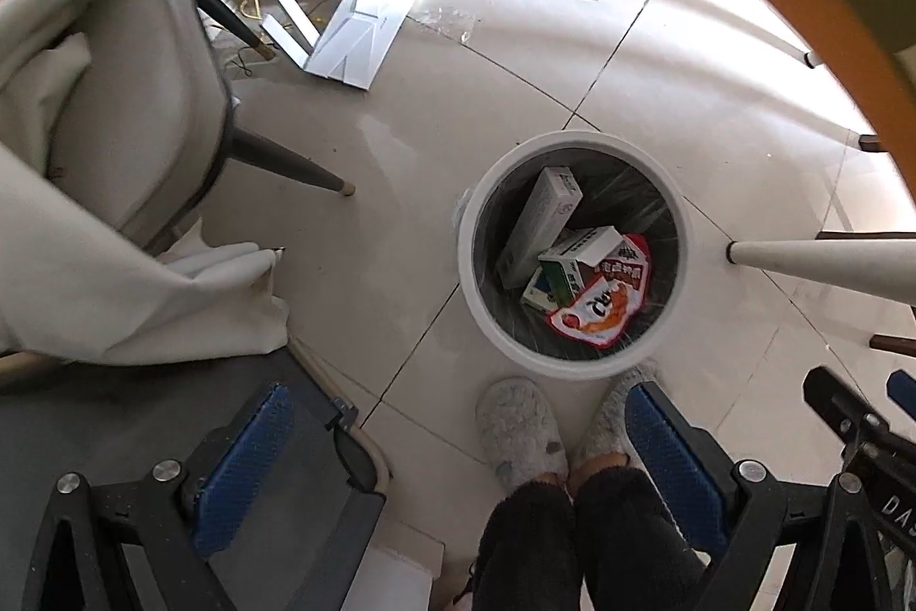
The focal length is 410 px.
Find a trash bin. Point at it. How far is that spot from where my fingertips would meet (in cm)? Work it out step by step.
Where the fingertips would meet: pixel (461, 376), depth ≈ 13.1 cm
Trash bin: pixel (627, 191), depth ≈ 42.2 cm
Forward = object depth - fingertip depth = 42.2 - 13.1 = 29.1 cm
Right of the fingertips ≈ 18.1 cm
Down from the fingertips ≈ -11.8 cm
Distance = sqrt(forward^2 + right^2 + down^2) = sqrt(29.1^2 + 18.1^2 + (-11.8)^2) = 36.2 cm
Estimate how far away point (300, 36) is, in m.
0.57
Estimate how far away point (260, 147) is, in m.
0.33
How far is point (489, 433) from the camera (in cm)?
59.4
